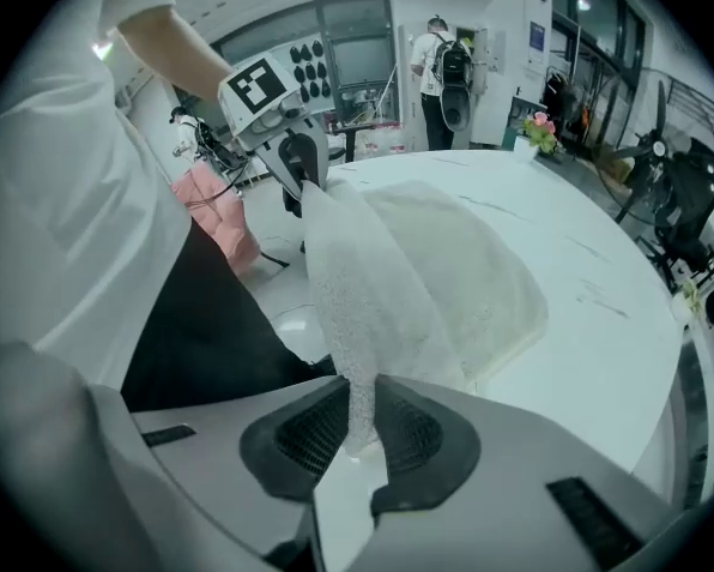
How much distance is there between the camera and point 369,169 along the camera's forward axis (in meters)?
0.37

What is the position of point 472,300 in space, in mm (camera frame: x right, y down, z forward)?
(112, 14, 157)

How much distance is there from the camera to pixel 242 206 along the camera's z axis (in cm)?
88.1

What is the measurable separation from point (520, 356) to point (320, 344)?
3.170 feet

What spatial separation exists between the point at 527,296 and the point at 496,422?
0.17m

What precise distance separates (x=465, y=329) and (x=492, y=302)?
4.6 centimetres

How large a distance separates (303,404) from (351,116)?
329.5 cm

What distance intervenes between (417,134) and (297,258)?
2.21 metres

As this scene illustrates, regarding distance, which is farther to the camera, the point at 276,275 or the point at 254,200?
the point at 254,200

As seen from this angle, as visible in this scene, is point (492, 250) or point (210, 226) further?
point (210, 226)

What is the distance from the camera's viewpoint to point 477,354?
12.9 centimetres

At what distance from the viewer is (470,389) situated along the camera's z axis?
0.384 ft

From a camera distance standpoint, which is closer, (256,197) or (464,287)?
(464,287)

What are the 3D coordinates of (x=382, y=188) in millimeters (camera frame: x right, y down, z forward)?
(45, -175, 301)

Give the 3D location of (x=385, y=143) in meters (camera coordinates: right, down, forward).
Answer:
(0.357, -1.902, 2.031)

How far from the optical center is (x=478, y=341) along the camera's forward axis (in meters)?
0.14

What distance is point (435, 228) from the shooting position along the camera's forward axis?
0.22 m

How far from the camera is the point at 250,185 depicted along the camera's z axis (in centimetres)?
263.4

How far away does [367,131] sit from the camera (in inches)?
76.78

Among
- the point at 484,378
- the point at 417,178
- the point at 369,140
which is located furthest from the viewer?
the point at 369,140

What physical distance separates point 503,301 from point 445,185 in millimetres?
249

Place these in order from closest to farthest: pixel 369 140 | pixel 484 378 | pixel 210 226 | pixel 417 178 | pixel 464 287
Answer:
pixel 484 378
pixel 464 287
pixel 417 178
pixel 210 226
pixel 369 140

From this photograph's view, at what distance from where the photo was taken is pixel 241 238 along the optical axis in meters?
0.94
